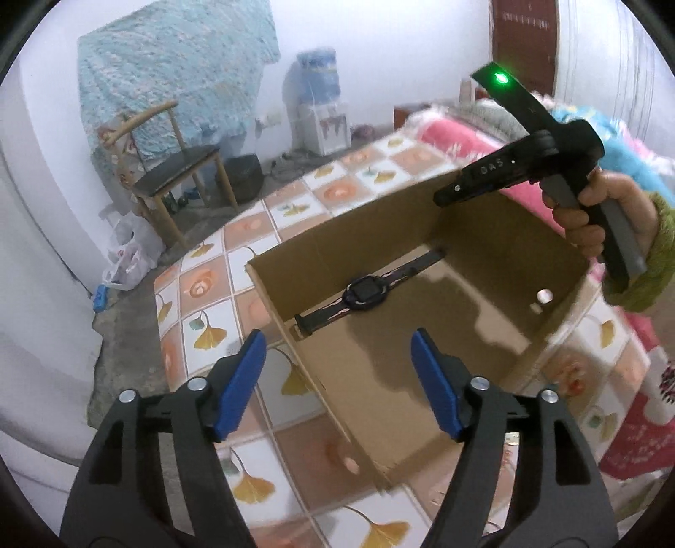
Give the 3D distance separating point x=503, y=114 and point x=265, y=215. 28.7 in
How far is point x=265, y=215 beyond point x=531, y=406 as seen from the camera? 16.7 in
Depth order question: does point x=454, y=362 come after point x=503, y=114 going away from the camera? no
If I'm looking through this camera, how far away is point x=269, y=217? 18.8 in
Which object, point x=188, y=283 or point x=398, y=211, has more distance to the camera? point x=188, y=283
